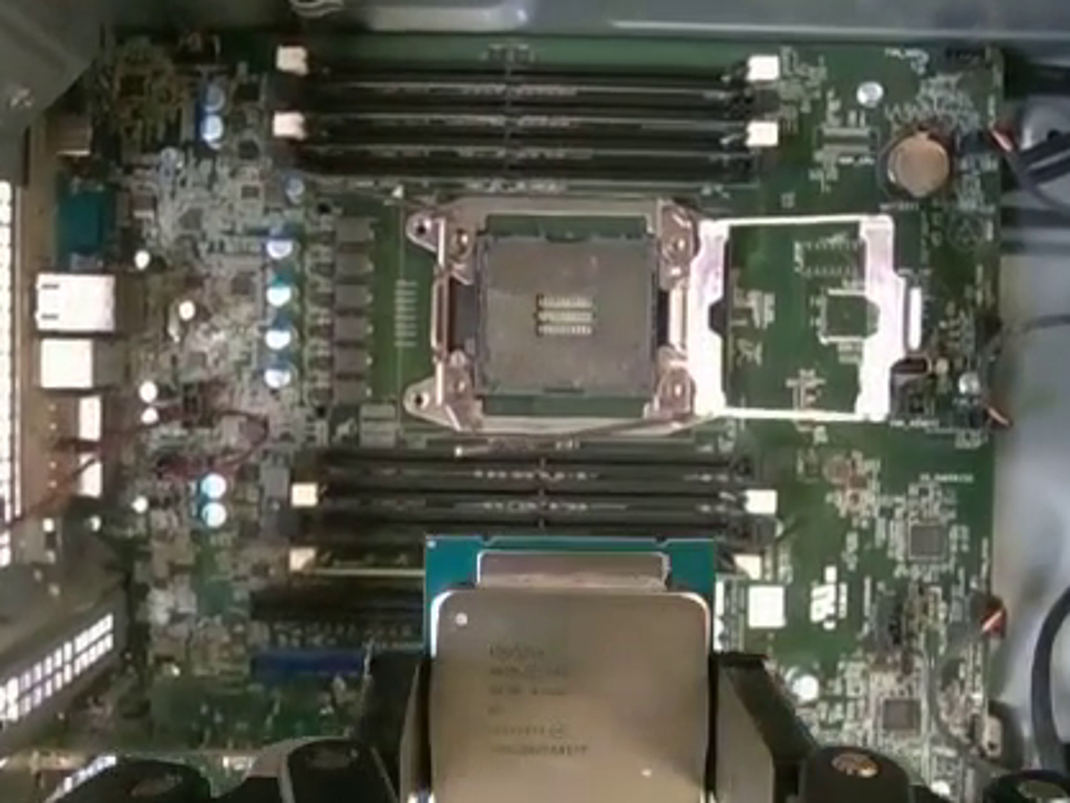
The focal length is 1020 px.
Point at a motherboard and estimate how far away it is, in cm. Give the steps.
Pixel: (645, 288)
Edges: (128, 399), (998, 423)
Apparent size = sqrt((998 - 128)^2 + (423 - 399)^2) = 870 px
Real size ≈ 28.1 cm
Distance from the camera = focal length * real size / apparent size = 1020 * 28.1 / 870 = 32.9 cm
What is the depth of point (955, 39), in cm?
32.9
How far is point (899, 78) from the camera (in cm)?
33.3
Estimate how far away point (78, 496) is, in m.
0.321
